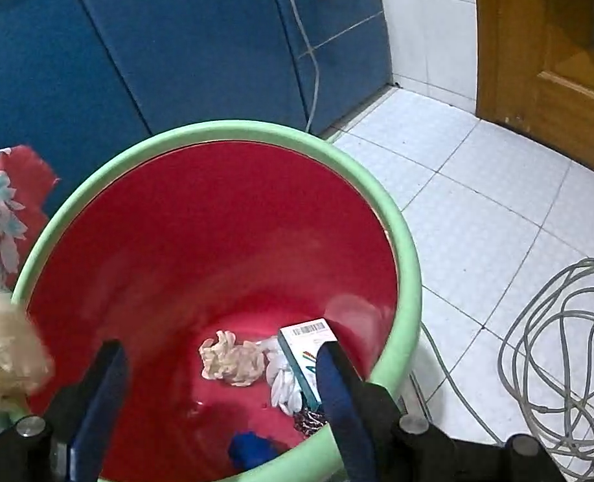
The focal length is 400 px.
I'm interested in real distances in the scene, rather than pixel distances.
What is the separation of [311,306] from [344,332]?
4.2cm

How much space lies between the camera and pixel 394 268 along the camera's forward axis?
0.640 ft

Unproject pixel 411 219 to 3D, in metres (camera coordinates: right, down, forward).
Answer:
(0.257, -0.049, 0.867)

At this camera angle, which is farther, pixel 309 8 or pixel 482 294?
pixel 309 8

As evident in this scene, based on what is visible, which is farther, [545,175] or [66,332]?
[545,175]

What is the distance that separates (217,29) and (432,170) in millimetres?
600

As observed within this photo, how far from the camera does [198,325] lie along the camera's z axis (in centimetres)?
39.4

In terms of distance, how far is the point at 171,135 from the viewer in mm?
269

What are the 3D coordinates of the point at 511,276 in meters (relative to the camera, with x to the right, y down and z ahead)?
(0.442, 0.069, 0.728)

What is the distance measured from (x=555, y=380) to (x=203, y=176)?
2.250ft

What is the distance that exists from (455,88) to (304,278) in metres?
0.963

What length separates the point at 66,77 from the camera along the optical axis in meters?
0.528

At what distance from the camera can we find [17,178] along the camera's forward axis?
0.334 metres

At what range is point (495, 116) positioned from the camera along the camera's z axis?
978mm

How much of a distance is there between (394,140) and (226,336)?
81.2 centimetres

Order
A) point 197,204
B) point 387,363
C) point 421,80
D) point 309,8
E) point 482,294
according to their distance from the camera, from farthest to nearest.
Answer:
point 421,80, point 309,8, point 482,294, point 197,204, point 387,363

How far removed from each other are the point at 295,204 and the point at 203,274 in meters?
0.118

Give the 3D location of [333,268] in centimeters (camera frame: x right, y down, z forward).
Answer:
(3.0, 2.2, 32.3)

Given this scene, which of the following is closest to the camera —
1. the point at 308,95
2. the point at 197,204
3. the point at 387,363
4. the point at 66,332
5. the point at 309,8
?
the point at 387,363

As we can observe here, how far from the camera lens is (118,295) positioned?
0.298m

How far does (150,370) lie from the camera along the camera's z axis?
351mm

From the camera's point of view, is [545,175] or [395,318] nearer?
[395,318]

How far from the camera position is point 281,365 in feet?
1.244
